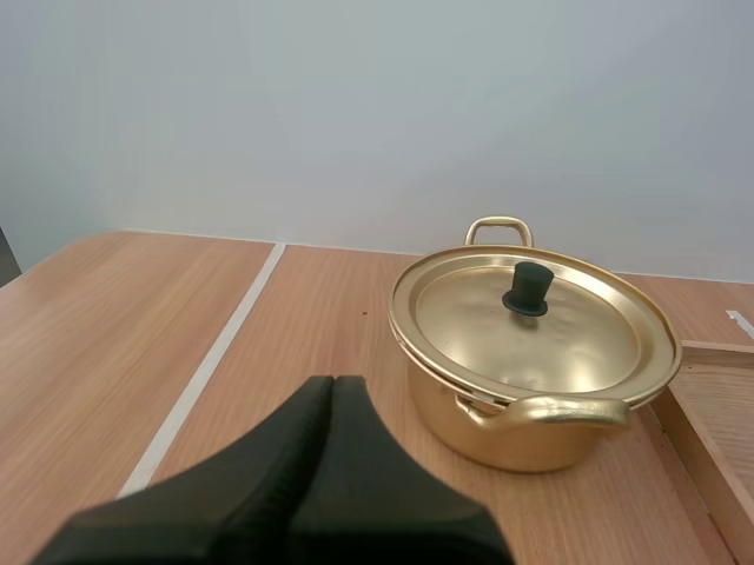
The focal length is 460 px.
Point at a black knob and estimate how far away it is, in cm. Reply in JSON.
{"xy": [529, 287], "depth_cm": 26.8}
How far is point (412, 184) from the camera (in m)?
0.462
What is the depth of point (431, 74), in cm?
40.9
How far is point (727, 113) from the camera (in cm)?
40.3
